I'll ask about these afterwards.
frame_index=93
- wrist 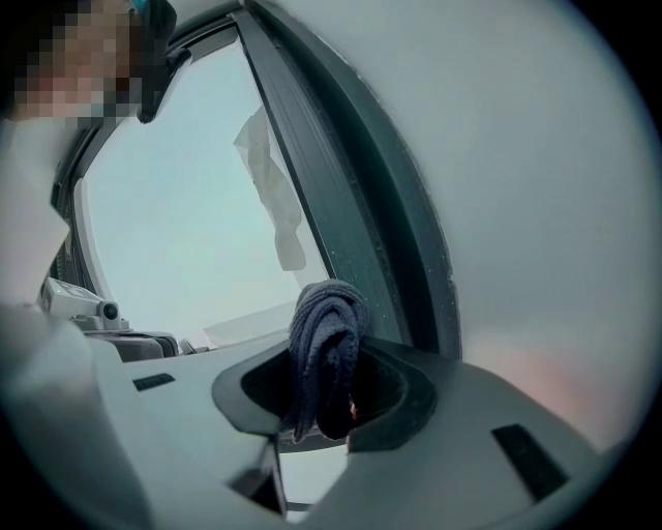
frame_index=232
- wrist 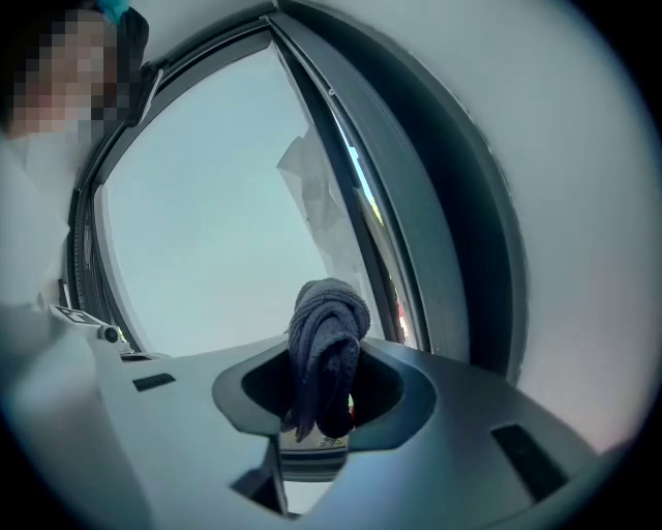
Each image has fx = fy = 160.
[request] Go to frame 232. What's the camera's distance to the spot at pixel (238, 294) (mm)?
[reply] The spot at pixel (238, 294) sits about 277 mm away.
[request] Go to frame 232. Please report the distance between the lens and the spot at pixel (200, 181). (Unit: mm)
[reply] Somewhere near 240 mm.
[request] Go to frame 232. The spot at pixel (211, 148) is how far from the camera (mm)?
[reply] About 230 mm.
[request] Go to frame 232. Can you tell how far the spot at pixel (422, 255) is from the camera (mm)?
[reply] The depth is 82 mm.
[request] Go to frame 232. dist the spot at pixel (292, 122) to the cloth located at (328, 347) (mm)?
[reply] It comes to 352 mm.
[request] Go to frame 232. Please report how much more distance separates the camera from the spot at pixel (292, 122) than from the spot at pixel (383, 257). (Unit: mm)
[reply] 42 mm farther.
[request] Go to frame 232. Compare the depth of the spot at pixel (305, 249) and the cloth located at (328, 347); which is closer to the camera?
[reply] The cloth located at (328, 347) is closer.
